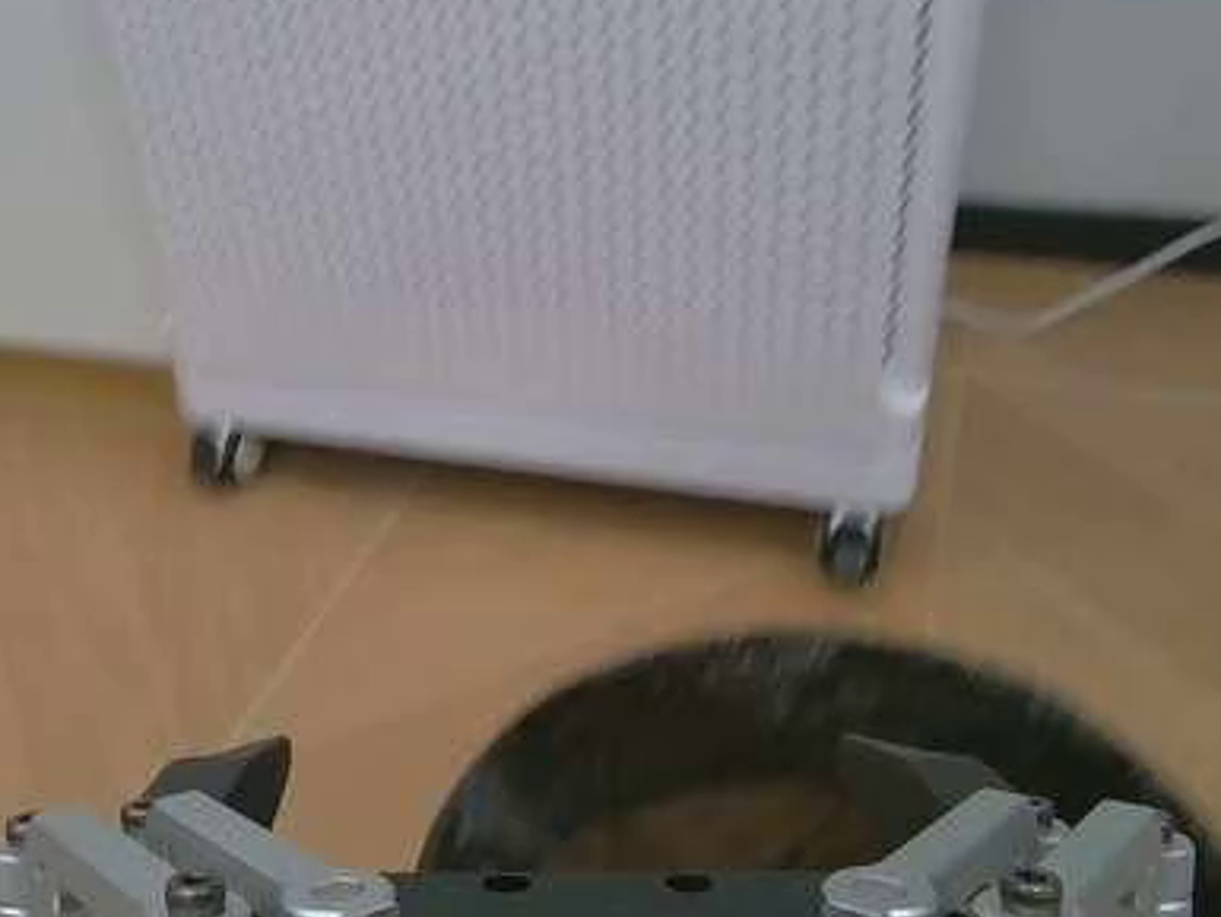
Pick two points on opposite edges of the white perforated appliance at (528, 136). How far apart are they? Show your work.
Actual size ≈ 53.1 cm
Endpoints: (141, 136), (959, 136)
Size in pixels = 959 - 141 = 818 px
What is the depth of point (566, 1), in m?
0.706
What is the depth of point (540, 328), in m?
0.836
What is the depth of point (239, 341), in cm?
93.1
